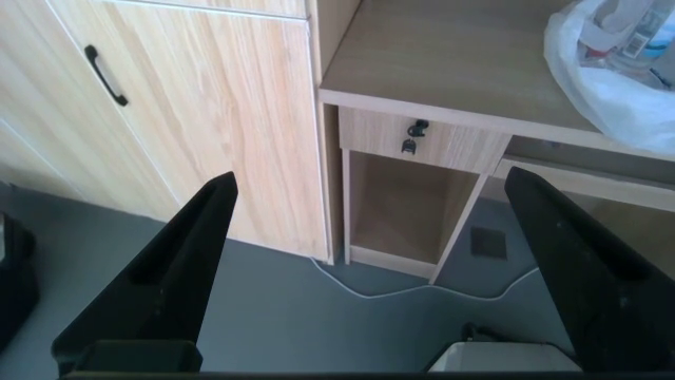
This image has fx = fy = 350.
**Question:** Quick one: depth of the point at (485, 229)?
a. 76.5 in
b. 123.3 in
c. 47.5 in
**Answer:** c. 47.5 in

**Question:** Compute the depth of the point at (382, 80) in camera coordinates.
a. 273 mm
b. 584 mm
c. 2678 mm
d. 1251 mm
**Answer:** b. 584 mm

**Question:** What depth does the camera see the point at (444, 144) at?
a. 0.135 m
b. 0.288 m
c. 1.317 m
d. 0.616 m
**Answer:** d. 0.616 m

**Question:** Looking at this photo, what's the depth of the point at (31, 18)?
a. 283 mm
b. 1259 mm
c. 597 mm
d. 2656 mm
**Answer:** c. 597 mm

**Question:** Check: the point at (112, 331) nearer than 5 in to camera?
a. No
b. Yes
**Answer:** b. Yes

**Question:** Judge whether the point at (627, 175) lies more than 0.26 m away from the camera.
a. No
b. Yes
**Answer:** b. Yes

